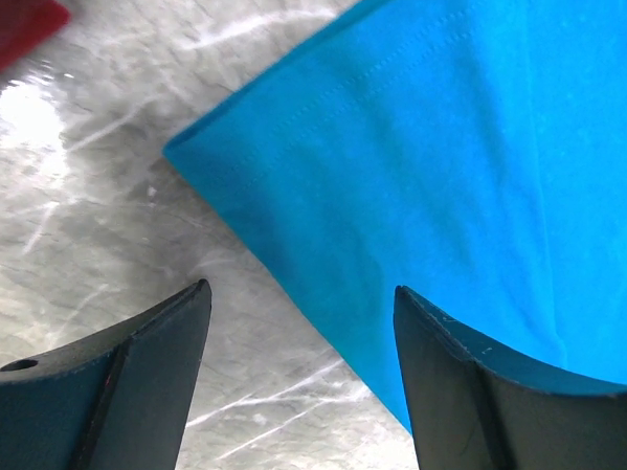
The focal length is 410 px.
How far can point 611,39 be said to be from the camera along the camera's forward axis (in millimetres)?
157

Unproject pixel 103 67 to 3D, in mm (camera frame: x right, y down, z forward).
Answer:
(-57, -46, 112)

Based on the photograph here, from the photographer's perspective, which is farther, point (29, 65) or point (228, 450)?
point (228, 450)

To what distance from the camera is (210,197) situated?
0.436 feet

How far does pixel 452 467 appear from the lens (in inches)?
3.23

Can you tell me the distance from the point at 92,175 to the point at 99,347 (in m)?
0.060

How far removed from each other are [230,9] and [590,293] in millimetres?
234

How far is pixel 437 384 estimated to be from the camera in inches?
3.71

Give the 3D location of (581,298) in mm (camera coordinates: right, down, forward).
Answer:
(152, 36, 229)

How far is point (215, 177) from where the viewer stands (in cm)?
13.0

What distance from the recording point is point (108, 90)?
0.115 m

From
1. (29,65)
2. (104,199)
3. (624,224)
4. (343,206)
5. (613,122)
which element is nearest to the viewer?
(29,65)

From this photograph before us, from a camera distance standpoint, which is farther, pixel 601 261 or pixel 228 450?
pixel 601 261

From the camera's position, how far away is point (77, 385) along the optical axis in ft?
0.224

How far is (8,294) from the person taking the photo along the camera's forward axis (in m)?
0.130

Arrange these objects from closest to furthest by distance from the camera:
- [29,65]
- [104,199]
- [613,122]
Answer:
1. [29,65]
2. [104,199]
3. [613,122]

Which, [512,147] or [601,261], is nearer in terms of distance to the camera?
[512,147]

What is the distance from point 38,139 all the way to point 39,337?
6.9 cm

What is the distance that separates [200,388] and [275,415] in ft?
0.139

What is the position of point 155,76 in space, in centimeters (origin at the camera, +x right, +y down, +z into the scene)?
(-4.5, -4.5, 11.7)

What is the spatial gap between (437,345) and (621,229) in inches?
7.06

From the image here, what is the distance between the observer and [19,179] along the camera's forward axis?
11.7cm
